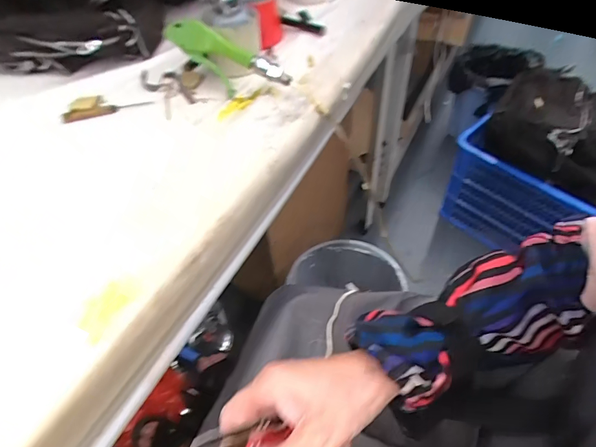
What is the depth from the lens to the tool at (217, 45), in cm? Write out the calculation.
Edge pixels: (171, 23), (286, 85)
True span across the line of sight ≈ 16.7 cm
Span in pixels = √((286 − 171)² + (85 − 23)²) = 131 px
Focal length ≈ 400 px
Depth = focal length × true span ÷ span in pixels = 400 × 16.7 ÷ 131 = 51.0 cm
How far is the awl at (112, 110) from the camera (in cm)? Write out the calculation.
Edge pixels: (61, 120), (154, 101)
True span across the line of sight ≈ 12.4 cm
Span in pixels = √((154 − 61)² + (120 − 101)²) = 95 px
Depth = focal length × true span ÷ span in pixels = 400 × 12.4 ÷ 95 = 52.2 cm
